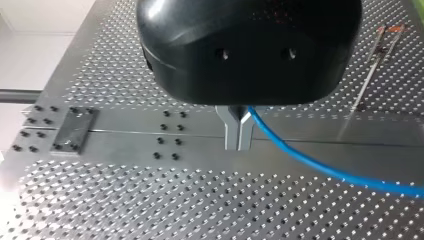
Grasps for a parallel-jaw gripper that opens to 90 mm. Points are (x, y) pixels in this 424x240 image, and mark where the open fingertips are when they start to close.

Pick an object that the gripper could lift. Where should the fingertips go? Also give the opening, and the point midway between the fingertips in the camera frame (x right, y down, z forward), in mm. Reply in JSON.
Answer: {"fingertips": [[363, 44], [406, 46]], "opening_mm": 61, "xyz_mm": [242, -120, 435]}

